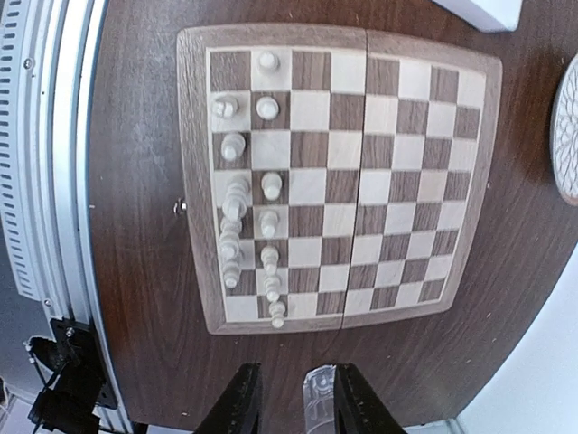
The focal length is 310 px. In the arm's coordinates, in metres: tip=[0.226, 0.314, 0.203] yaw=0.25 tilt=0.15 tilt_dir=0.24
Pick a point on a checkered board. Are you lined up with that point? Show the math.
Checkered board: at (370, 144)
Where the gripper would land: (264, 198)
Offset right in the picture ≈ 0.087 m
Offset up in the picture ≈ 0.043 m
Picture right, in the arm's axes = (cos(yaw), sin(yaw)) = (cos(0.25), sin(0.25)) = (0.969, 0.247)
Picture up, in the arm's axes = (-sin(yaw), cos(yaw)) = (-0.247, 0.969)
Move = offset right × picture right + offset up × picture up = 0.087 × (0.969, 0.247) + 0.043 × (-0.247, 0.969) = (0.074, 0.063) m
Goal = tip + move = (0.226, 0.314) + (0.074, 0.063) = (0.300, 0.377) m
Distance to move = √(0.074² + 0.063²) = 0.097 m
Lined up (within 0.02 m)? 0.097 ≥ 0.02, so no
